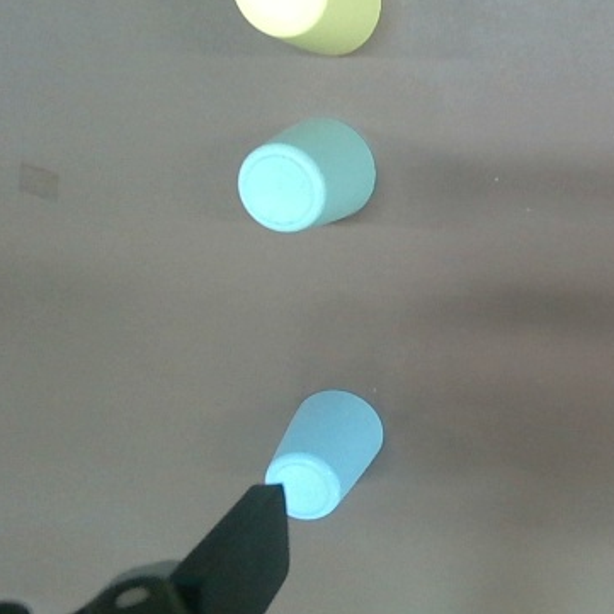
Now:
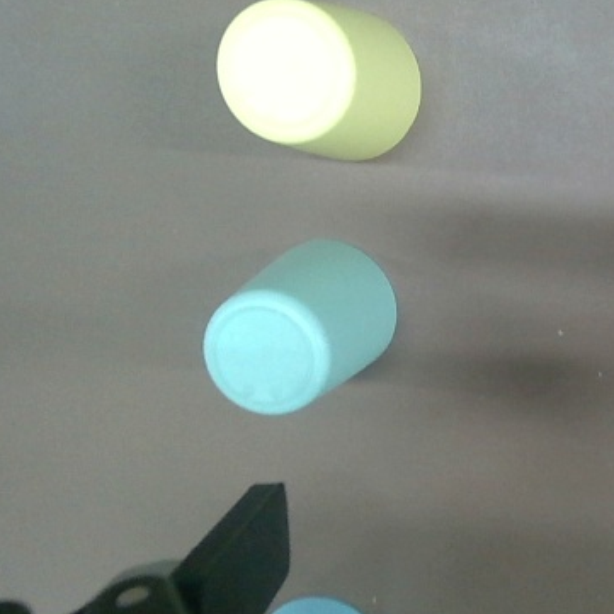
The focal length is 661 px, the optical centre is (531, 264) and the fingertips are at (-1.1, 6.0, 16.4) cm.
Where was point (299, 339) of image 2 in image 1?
[304, 176]
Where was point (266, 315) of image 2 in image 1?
[280, 160]
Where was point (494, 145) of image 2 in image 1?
[439, 39]
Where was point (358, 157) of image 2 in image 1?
[336, 52]
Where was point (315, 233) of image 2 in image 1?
[311, 113]
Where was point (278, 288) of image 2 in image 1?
[287, 143]
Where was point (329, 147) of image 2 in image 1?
[314, 42]
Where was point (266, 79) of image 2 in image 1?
out of view
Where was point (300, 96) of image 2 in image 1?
[290, 3]
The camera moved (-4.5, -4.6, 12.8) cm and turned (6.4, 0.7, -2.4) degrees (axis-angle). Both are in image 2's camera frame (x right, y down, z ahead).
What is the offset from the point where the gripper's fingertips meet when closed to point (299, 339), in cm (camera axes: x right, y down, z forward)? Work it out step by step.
In image 1: (304, 176)
Lens distortion: small
With the camera's turn undone = (304, 176) rotated by (-6.4, -0.7, 2.4) degrees = (299, 241)
Parallax in y = 241 − 339 = -98 px
Pixels from centre = 241 − 264 = -23 px
Depth = (focal length × move down − pixels from centre × move ahead) ÷ parallax = (661 × (-4.6) − (-23) × 12.8) ÷ (-98) = (-3040.6 − (-294.4)) ÷ (-98) = -2746.2 ÷ (-98) = 28.0 cm
Right of the camera = (x − centre x) × depth ÷ focal length = (299 − 531) × 28.0 ÷ 661 = -9.8 cm
Down from the camera = (y − centre y) × depth ÷ focal length = (339 − 264) × 28.0 ÷ 661 = 3.2 cm
Offset = (right, down, depth) − fingertips = (-9.8, 3.2, 28.0) − (-1.1, 6.0, 16.4) = (-8.7, -2.8, 11.6) cm
Would closing now pinch that exact spot? no
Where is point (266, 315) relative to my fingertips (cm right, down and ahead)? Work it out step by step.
In image 1: (280, 160)
Lens distortion: small
With the camera's turn undone = (280, 160) rotated by (-6.4, -0.7, 2.4) degrees = (277, 224)
Parallax in y = 224 − 315 = -91 px
Pixels from centre = 224 − 264 = -40 px
Depth = (focal length × move down − pixels from centre × move ahead) ÷ parallax = (661 × (-4.6) − (-40) × 12.8) ÷ (-91) = (-3040.6 − (-512)) ÷ (-91) = -2528.6 ÷ (-91) = 27.8 cm
Right of the camera = (x − centre x) × depth ÷ focal length = (266 − 531) × 27.8 ÷ 661 = -11.1 cm
Down from the camera = (y − centre y) × depth ÷ focal length = (315 − 264) × 27.8 ÷ 661 = 2.1 cm
Offset = (right, down, depth) − fingertips = (-11.1, 2.1, 27.8) − (-1.1, 6.0, 16.4) = (-10.0, -3.9, 11.4) cm
Would closing now pinch that exact spot? no
